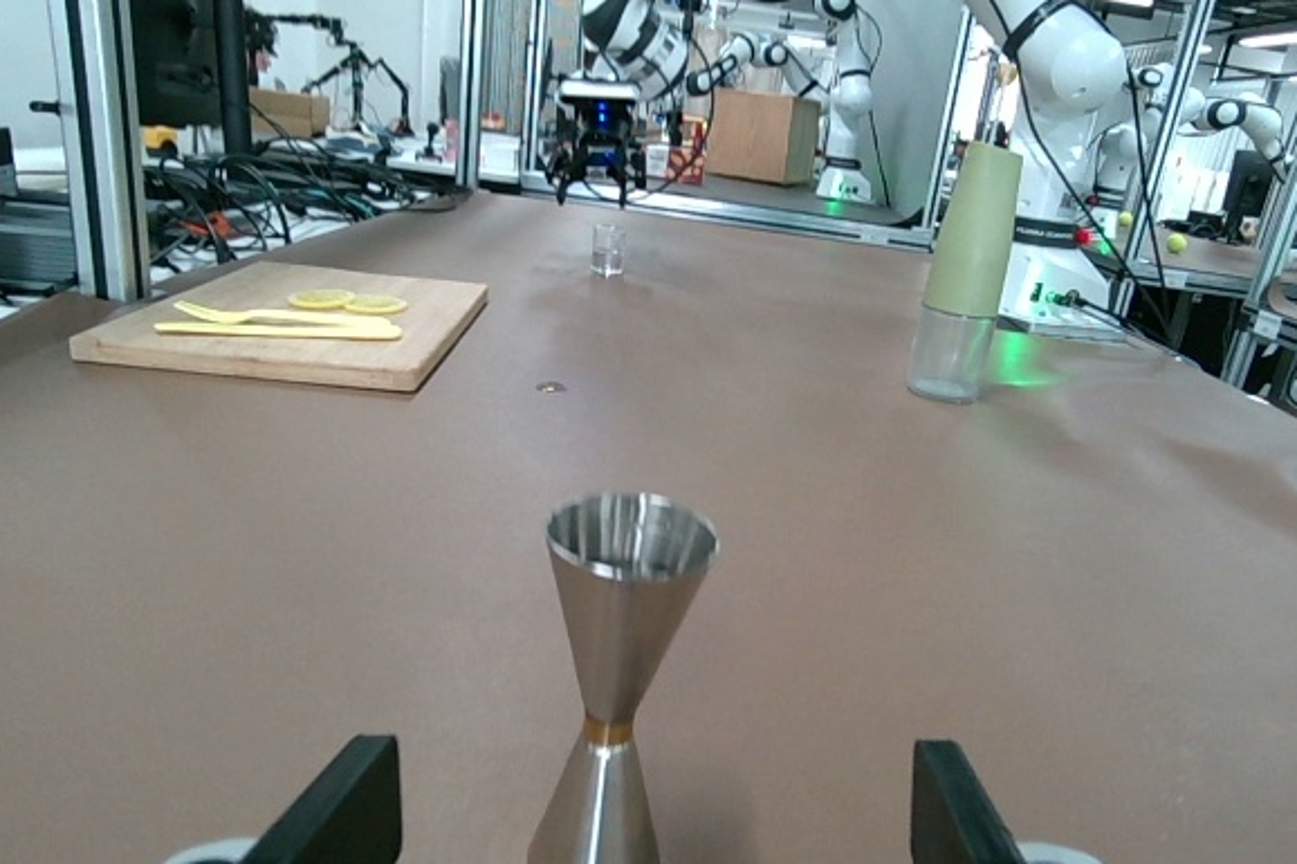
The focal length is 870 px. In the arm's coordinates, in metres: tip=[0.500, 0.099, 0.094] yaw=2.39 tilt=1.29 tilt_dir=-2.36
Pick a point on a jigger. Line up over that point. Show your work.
Jigger: pixel (613, 699)
Going straight down, the gripper lands: below the picture
Gap right in the picture ≈ -0.013 m
Gap up in the picture ≈ 0.067 m
Picture right, in the arm's axes = (cos(yaw), sin(yaw)) = (cos(2.39), sin(2.39)) = (-0.731, 0.683)
Picture up, in the arm's axes = (-sin(yaw), cos(yaw)) = (-0.683, -0.731)
Move = gap right × picture right + gap up × picture up = -0.013 × (-0.731, 0.683) + 0.067 × (-0.683, -0.731) = (-0.036, -0.058) m
New position = tip + move = (0.500, 0.099) + (-0.036, -0.058) = (0.464, 0.041) m
Length of the move = √((-0.036)² + (-0.058)²) = 0.068 m
Lined up before moving (within 0.02 m)? 0.068 ≥ 0.02, so no
